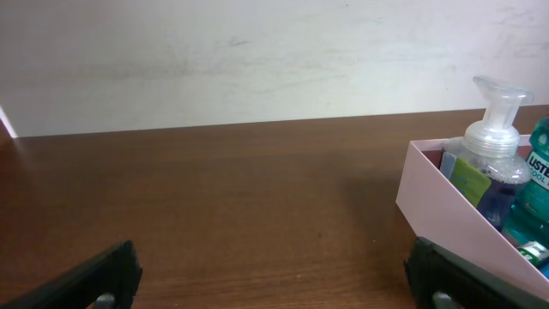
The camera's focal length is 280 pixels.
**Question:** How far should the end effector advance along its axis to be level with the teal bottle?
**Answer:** 15.8 centimeters more.

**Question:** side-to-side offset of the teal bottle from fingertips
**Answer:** Best guess: 26.6 centimeters right.

